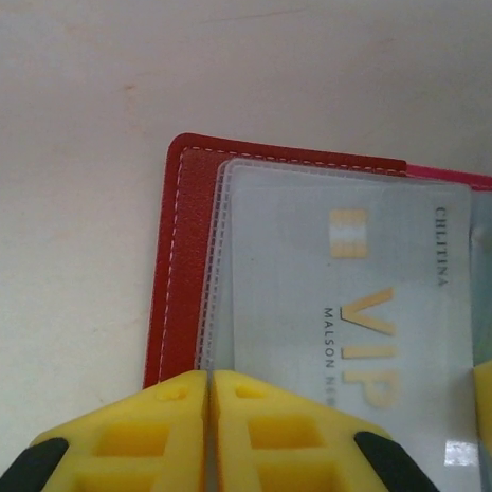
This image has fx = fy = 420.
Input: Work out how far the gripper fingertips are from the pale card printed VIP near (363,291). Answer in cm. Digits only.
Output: 4.1
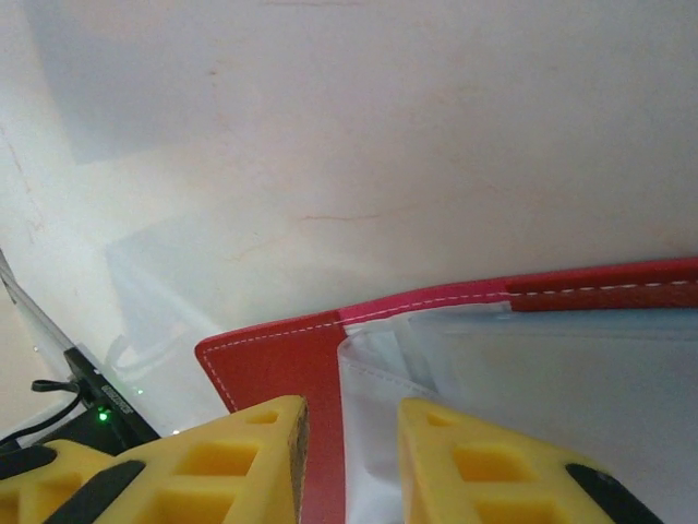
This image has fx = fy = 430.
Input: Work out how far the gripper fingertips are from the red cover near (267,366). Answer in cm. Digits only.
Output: 6.0
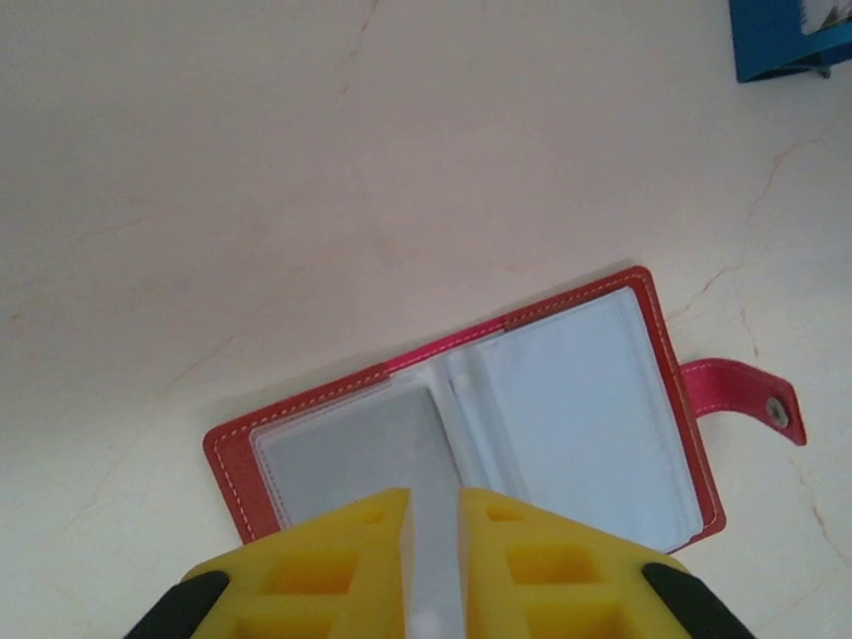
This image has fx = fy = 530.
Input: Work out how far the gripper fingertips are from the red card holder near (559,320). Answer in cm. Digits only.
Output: 10.5
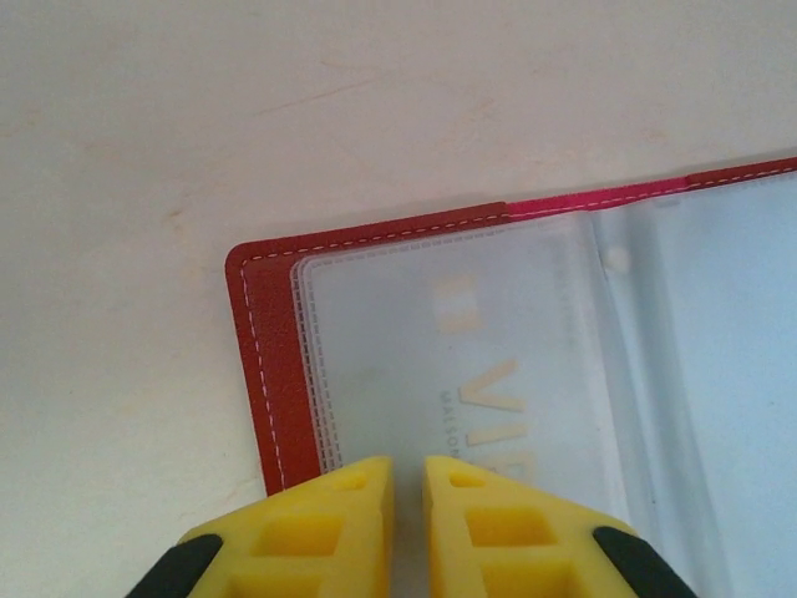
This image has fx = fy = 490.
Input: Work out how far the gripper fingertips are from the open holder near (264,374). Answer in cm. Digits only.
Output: 3.6
